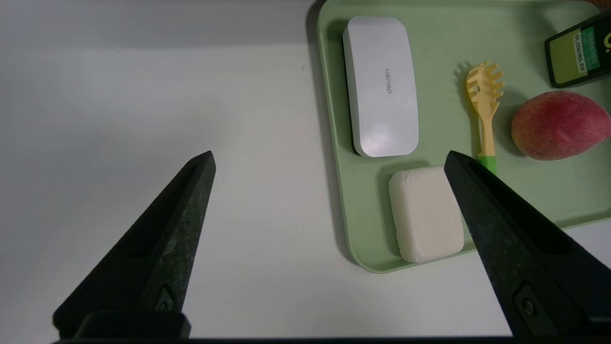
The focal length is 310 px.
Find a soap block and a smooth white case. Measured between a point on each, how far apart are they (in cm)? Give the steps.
Soap block: at (427, 218), depth: about 28.1 cm
Smooth white case: at (376, 43), depth: about 27.8 cm
Offset in the image plane: about 16.5 cm
Depth offset = 28.1 - 27.8 = 0.3 cm
Total distance = sqrt(offset in the image plane^2 + depth offset^2) = sqrt(16.5^2 + 0.3^2) = 16.5 cm
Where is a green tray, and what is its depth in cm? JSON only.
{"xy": [463, 32], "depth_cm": 34.4}
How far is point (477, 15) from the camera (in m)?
0.35
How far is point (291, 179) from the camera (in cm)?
28.4
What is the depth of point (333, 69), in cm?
29.8
